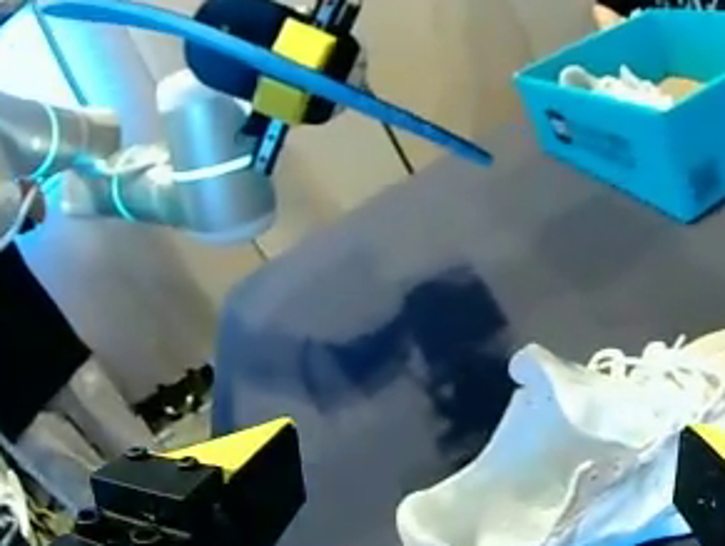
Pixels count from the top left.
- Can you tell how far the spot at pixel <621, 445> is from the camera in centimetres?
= 24.5
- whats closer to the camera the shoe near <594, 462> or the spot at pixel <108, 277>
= shoe near <594, 462>
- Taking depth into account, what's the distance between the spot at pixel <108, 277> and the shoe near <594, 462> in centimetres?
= 231.0
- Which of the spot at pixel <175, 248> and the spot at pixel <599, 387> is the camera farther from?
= spot at pixel <175, 248>
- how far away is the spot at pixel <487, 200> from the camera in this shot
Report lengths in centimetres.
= 78.6
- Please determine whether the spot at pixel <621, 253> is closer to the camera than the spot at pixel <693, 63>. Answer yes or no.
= Yes
